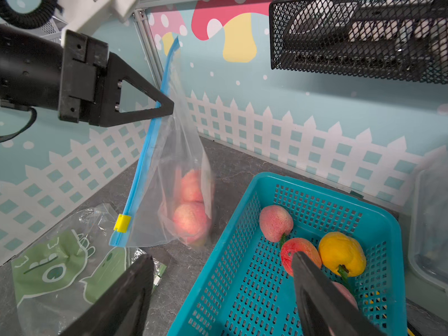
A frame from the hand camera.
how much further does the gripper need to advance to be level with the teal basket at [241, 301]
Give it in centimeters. 14.9 centimeters.
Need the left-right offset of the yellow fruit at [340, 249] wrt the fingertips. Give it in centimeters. 21.3 centimeters right.
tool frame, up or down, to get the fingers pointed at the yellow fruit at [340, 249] Down.
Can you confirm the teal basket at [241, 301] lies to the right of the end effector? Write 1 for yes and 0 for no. 1
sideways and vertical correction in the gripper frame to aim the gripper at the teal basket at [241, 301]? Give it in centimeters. 3.6 centimeters right, 29.5 centimeters down.
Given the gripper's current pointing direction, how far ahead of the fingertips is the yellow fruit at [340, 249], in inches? 7.0 inches.
